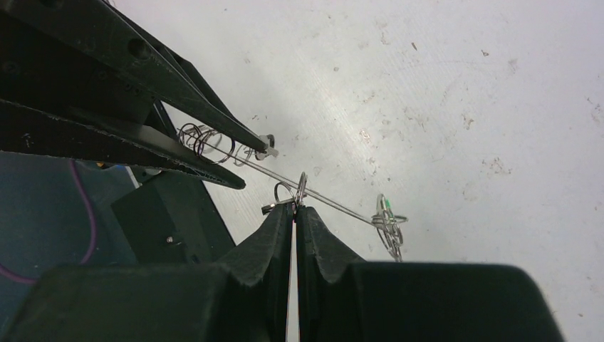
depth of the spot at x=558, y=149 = 39.2 cm
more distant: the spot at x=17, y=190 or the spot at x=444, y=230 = The spot at x=17, y=190
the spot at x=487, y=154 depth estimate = 40.0 cm
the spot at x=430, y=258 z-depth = 39.7 cm
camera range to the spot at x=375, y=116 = 41.7 cm
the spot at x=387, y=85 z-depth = 41.9 cm
